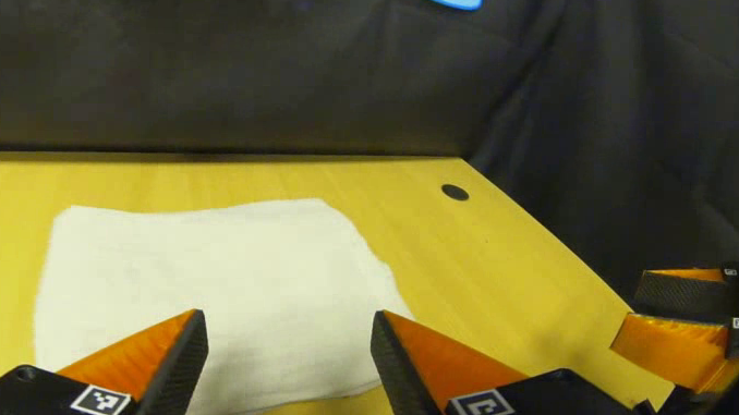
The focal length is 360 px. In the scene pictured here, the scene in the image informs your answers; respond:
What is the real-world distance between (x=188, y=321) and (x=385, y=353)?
0.270ft

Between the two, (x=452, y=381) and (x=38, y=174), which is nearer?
(x=452, y=381)

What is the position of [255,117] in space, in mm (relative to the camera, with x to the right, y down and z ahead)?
(-152, -139, 439)

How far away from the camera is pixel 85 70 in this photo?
0.907 feet

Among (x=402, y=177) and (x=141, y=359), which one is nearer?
(x=141, y=359)

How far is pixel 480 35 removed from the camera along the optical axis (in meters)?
0.519

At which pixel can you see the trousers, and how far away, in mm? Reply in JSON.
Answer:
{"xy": [217, 301], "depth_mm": 285}

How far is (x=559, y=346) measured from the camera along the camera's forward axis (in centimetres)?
34.9

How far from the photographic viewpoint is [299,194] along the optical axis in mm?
459

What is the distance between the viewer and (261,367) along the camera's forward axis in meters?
0.248

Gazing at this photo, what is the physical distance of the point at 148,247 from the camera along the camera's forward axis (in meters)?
0.302

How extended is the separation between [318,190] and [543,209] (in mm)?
588

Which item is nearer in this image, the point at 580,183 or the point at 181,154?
the point at 181,154

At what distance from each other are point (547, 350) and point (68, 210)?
1.924 ft

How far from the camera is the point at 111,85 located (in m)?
0.309

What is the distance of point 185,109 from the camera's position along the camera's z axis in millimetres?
382

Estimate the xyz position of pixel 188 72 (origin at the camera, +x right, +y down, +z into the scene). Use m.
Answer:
(-0.214, -0.185, 0.349)

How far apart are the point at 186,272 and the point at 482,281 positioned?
1.111 feet
